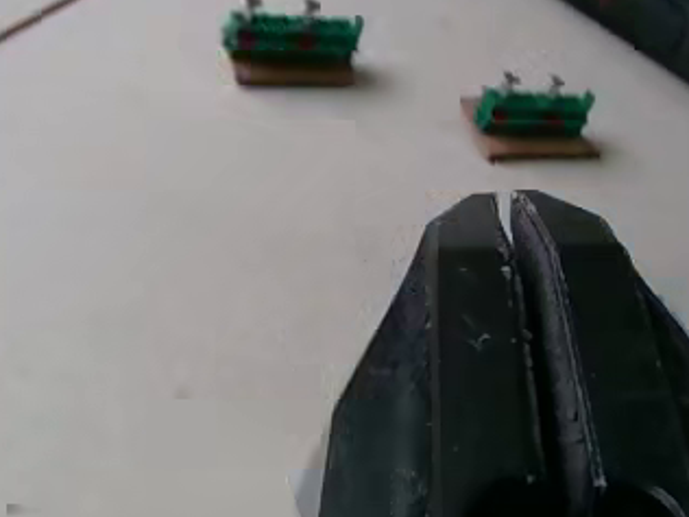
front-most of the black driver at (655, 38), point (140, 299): point (140, 299)
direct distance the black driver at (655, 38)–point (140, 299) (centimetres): 25.7
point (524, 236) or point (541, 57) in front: point (524, 236)
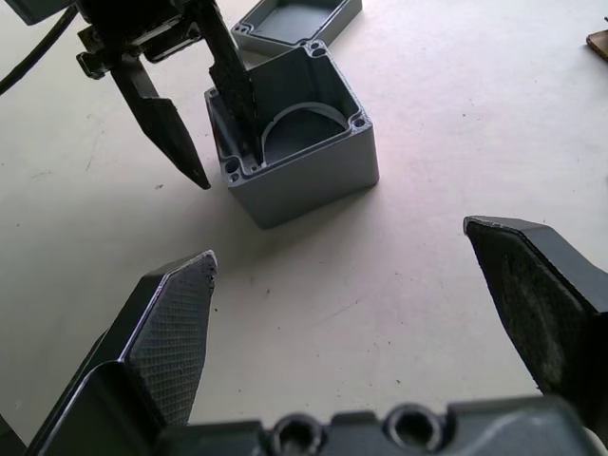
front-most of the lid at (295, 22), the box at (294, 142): box
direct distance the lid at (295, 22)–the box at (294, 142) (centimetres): 12.5
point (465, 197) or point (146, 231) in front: point (465, 197)
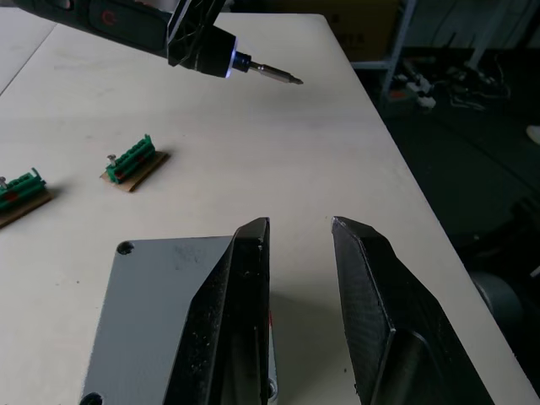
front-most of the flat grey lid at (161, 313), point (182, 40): flat grey lid at (161, 313)
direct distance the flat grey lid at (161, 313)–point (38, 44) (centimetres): 43.5
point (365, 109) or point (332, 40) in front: point (365, 109)
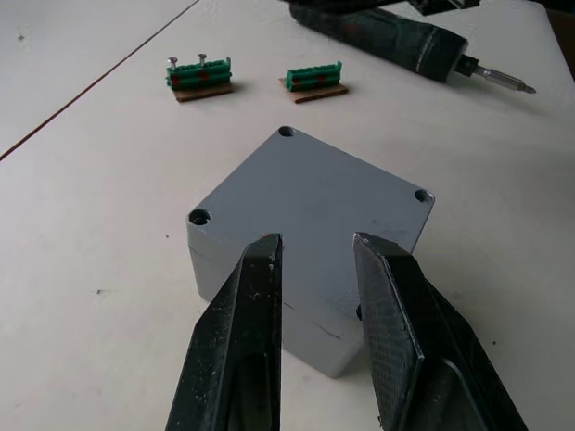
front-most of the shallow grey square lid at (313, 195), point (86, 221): shallow grey square lid at (313, 195)
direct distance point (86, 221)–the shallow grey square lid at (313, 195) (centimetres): 12.7
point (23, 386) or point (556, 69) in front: point (23, 386)
